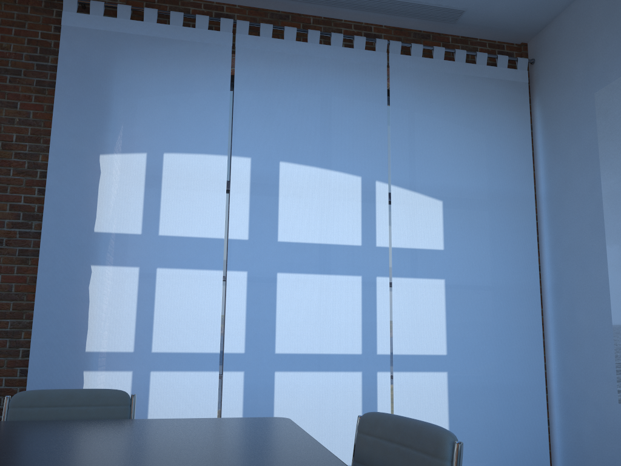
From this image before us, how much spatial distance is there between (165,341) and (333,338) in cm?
127

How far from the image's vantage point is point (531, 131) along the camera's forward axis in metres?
4.99

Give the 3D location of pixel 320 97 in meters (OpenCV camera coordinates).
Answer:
(0.08, -1.31, 4.51)

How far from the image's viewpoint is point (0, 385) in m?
3.75

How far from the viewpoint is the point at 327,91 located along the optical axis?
179 inches

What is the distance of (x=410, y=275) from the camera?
14.5 ft

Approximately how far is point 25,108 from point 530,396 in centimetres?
463

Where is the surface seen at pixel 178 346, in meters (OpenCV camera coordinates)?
(-0.97, 0.68, 3.96)

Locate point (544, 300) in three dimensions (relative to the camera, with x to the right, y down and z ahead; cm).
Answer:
(205, 40, 471)

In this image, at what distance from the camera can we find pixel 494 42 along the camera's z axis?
5.09 meters

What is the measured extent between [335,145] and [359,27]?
3.94 ft

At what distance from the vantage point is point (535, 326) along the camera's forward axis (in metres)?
4.59

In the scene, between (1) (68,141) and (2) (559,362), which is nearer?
(1) (68,141)

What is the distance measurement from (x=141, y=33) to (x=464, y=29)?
285 cm

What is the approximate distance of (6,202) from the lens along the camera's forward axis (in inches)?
155

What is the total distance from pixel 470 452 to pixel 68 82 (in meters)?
4.26

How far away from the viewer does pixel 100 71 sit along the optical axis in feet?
13.7

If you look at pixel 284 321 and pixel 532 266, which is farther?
pixel 532 266

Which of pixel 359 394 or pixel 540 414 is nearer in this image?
pixel 359 394

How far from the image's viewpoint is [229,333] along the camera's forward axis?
406 cm

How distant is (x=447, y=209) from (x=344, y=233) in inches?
37.2

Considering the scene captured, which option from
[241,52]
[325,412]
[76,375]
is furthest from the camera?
[241,52]

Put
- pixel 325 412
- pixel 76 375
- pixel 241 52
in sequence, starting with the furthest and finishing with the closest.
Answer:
pixel 241 52 → pixel 325 412 → pixel 76 375
